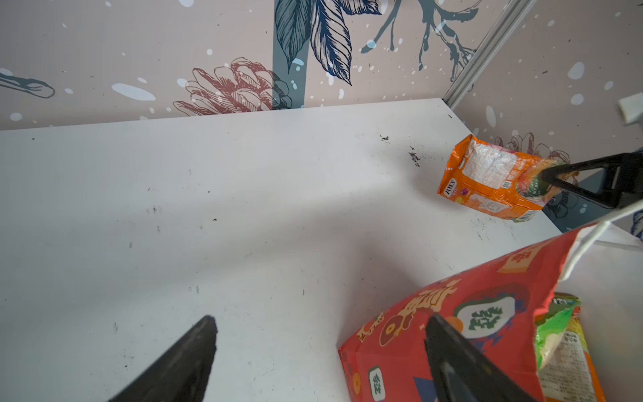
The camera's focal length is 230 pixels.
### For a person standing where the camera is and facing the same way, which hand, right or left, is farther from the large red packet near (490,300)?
left

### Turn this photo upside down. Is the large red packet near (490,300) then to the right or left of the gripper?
left

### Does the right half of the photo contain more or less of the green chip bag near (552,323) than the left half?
more

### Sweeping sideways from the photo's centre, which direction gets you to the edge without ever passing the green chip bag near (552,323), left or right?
left

